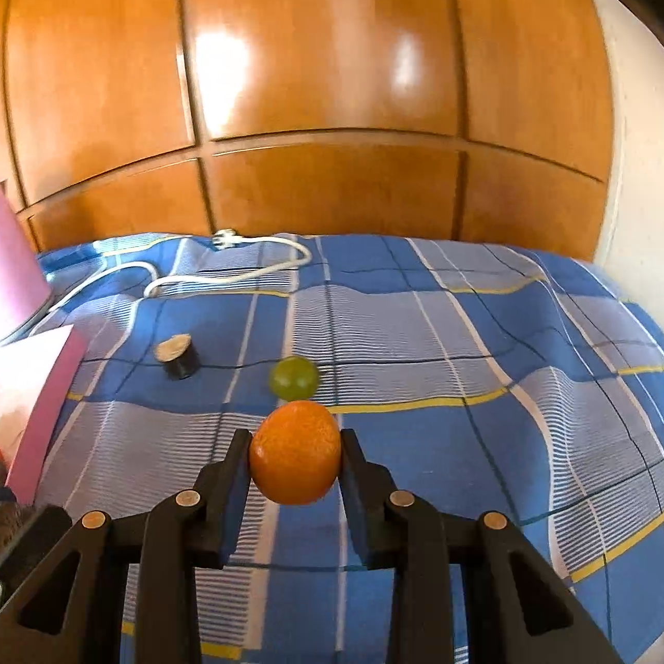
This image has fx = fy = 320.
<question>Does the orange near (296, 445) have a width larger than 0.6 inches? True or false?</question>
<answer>True</answer>
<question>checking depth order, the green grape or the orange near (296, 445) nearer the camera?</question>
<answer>The orange</answer>
